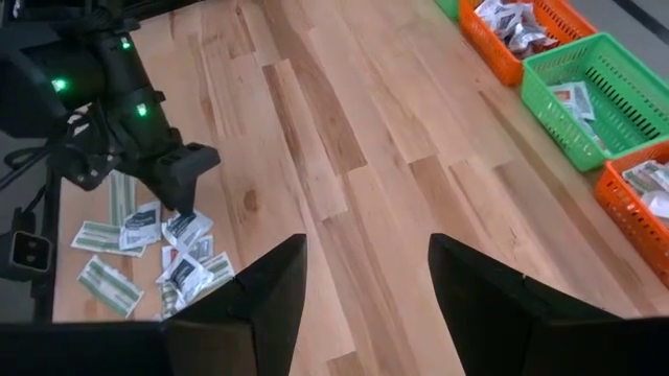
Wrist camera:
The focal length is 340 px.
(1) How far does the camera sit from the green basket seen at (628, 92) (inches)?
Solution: Estimated at 15.4 inches.
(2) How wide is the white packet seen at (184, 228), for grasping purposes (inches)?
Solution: About 1.9 inches.
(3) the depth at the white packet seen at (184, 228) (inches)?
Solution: It's roughly 16.1 inches from the lens.
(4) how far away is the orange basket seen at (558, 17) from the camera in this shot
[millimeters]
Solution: 447 millimeters or so.
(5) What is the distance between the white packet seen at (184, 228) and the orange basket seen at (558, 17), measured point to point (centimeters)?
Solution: That's roughly 55.5 centimeters.
